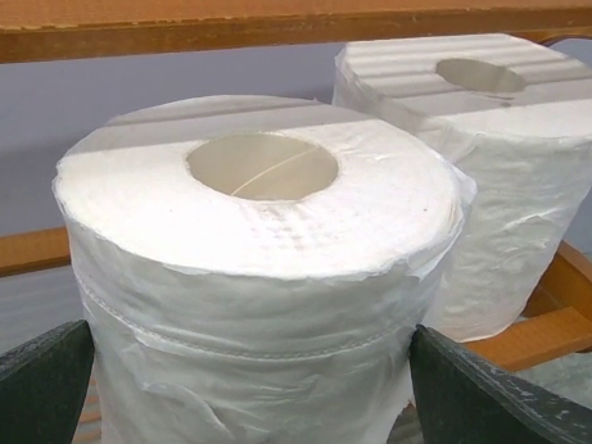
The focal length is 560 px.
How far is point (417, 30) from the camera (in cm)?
15.7
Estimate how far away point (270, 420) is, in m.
0.13
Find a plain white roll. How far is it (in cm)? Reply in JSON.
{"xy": [262, 209], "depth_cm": 12.6}
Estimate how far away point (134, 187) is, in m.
0.13
